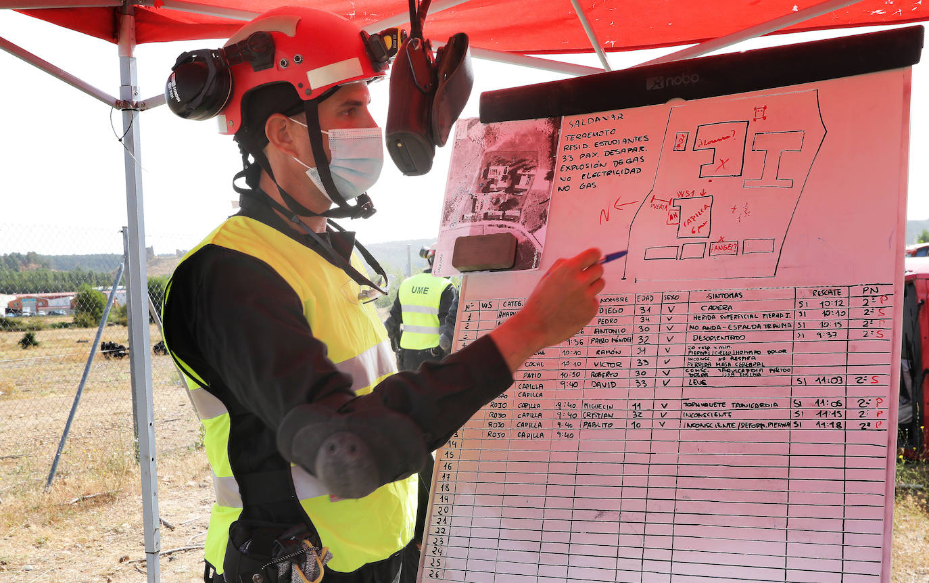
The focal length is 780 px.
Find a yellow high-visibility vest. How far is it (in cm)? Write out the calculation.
Location: (352, 358)
Opposite edges: (280, 232), (338, 570)
Apparent size = sqrt((338 - 280)**2 + (570 - 232)**2) = 343 px
Physical size ~ 51.2 cm
Depth = focal length * physical size / apparent size = 780 * 51.2 / 343 = 116.4 cm
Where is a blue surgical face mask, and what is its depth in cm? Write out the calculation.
Location: (351, 160)
Opposite edges: (322, 193), (379, 128)
Apparent size = sqrt((379 - 322)**2 + (193 - 128)**2) = 86 px
Physical size ~ 14.1 cm
Depth = focal length * physical size / apparent size = 780 * 14.1 / 86 = 127.9 cm
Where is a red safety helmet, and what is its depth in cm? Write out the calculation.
Location: (278, 61)
Opposite edges: (166, 90), (400, 31)
Apparent size = sqrt((400 - 166)**2 + (90 - 31)**2) = 241 px
Physical size ~ 39.0 cm
Depth = focal length * physical size / apparent size = 780 * 39.0 / 241 = 126.2 cm
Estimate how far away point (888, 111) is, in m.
1.152
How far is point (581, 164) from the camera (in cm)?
136.2
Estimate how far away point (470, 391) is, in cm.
99.7
